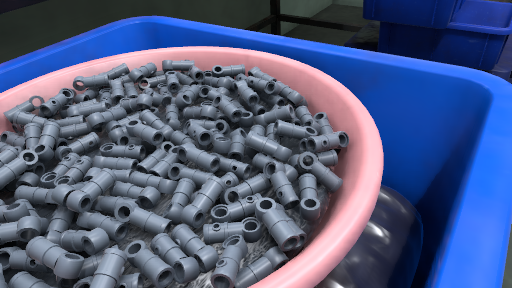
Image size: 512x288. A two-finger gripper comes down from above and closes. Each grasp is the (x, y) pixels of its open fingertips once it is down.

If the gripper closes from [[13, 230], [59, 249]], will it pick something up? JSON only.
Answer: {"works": false, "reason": "misses"}

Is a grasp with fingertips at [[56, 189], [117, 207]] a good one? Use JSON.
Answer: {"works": true}

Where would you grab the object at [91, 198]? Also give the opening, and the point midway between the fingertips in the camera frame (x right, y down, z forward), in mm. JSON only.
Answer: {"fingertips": [[67, 176], [144, 186]], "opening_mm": 64, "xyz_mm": [-100, 25, 257]}

